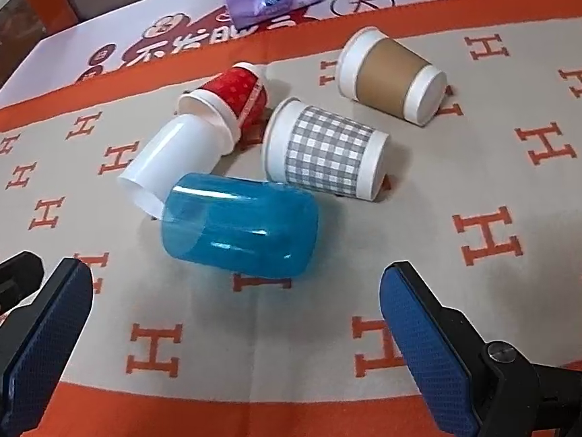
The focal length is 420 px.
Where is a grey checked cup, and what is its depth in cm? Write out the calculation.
Pixel: (325, 149)
Edges: (264, 136), (384, 161)
Size in pixels = √((384 - 264)² + (161 - 136)²) = 123 px
True size ≈ 9.5 cm
Distance = focal length × true size / size in pixels = 420 × 9.5 / 123 = 32.4 cm
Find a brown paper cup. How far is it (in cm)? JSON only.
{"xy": [393, 78], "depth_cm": 33.8}
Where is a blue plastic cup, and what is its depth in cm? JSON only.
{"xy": [241, 224], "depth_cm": 28.8}
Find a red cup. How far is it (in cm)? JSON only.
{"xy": [228, 95], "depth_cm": 39.2}
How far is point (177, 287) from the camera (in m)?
0.33
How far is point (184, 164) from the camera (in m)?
0.37
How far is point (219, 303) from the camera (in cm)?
31.1
